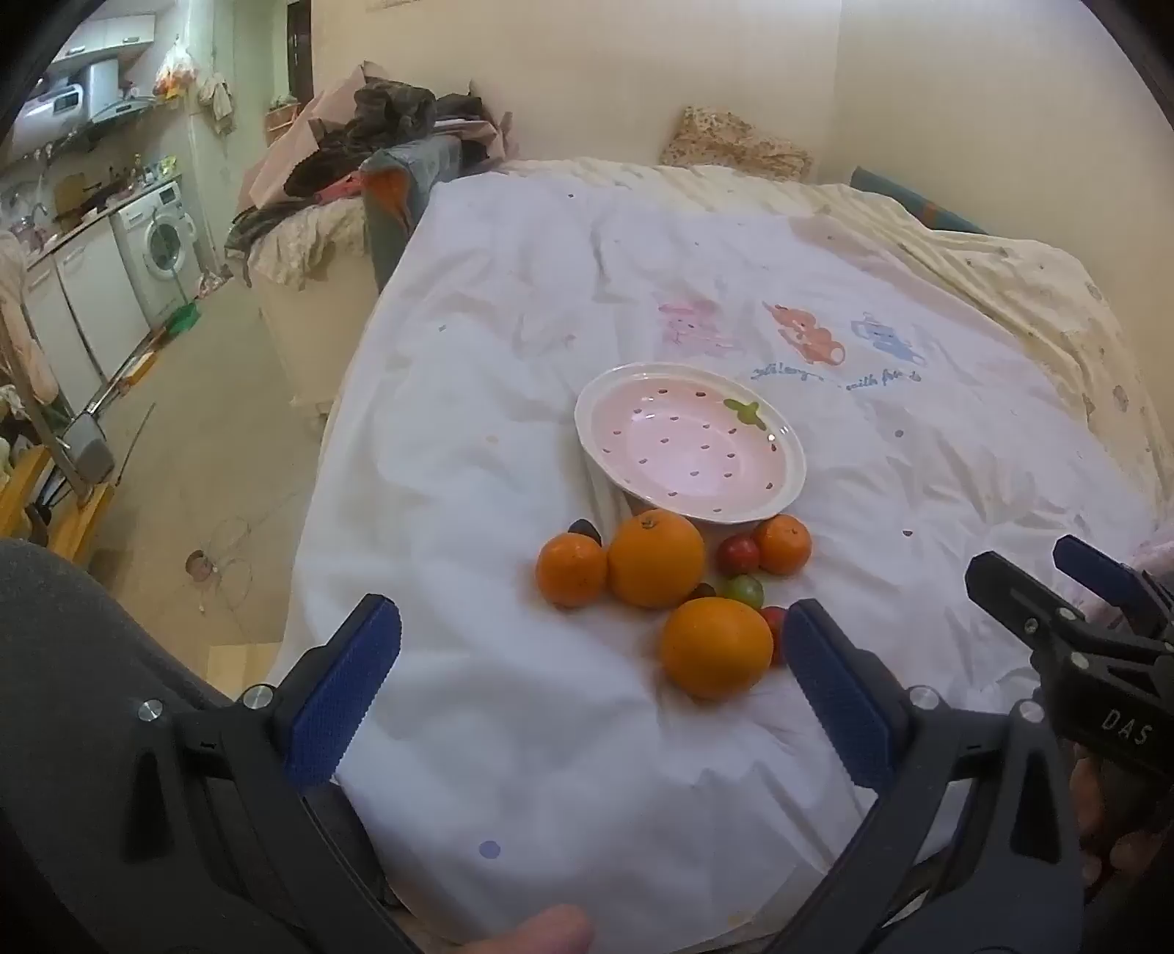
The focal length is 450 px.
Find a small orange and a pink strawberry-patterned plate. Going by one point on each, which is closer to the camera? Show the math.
Small orange: pixel (572, 564), depth ≈ 25.4 cm
Pink strawberry-patterned plate: pixel (682, 439), depth ≈ 39.8 cm
Compare the depths: 25.4 < 39.8
Answer: small orange
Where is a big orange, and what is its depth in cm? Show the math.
Pixel: (658, 551)
Edges: (656, 509), (656, 608)
Apparent span = 608 − 509 = 99 px
Actual span ≈ 6.1 cm
Depth = focal length × actual span ÷ apparent span = 450 × 6.1 ÷ 99 = 27.7 cm
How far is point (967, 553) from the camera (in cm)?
28.7
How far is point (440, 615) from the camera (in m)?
0.235
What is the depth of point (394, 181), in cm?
44.9
